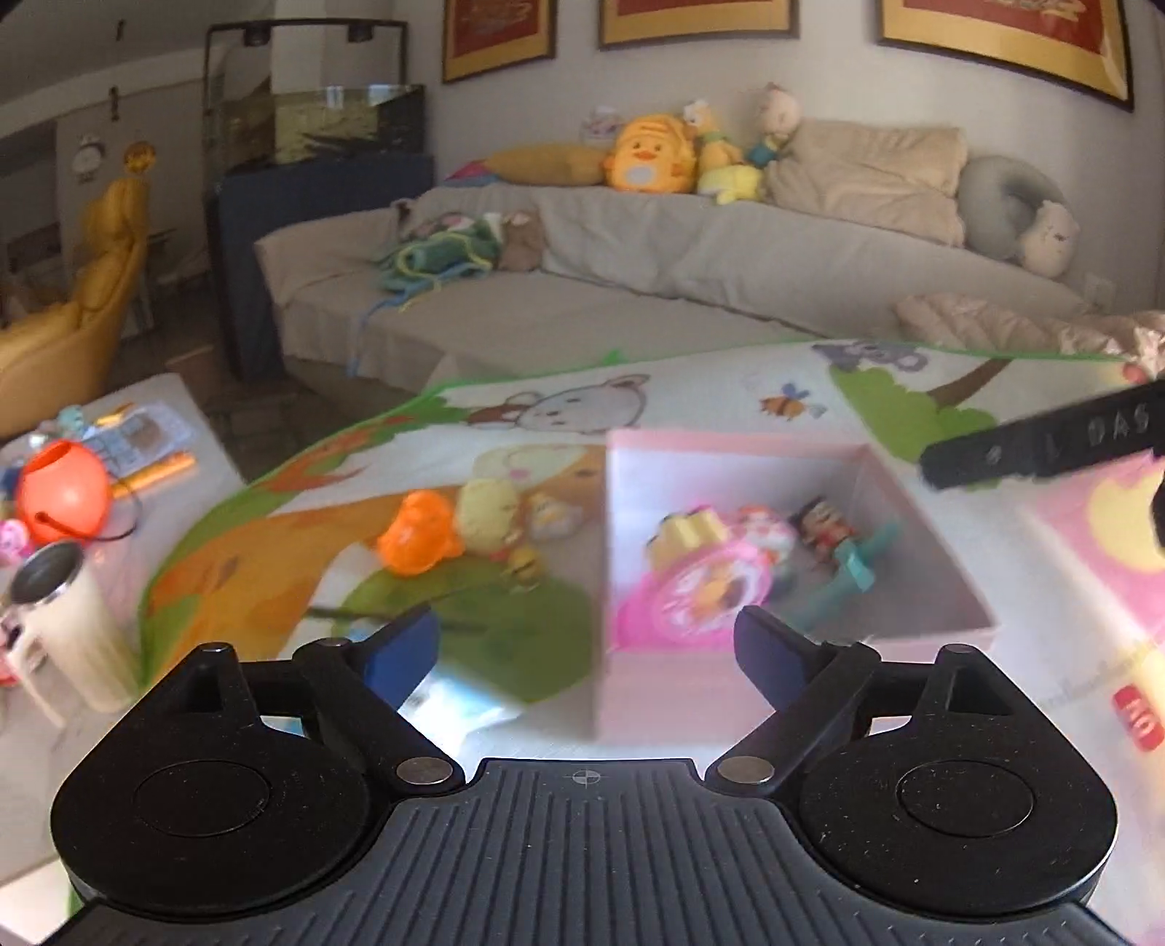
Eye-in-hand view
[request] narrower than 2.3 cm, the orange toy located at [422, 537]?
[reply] No
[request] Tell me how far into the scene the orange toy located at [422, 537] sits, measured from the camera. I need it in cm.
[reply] 33.2 cm
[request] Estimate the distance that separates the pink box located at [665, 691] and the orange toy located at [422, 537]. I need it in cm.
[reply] 18.9 cm
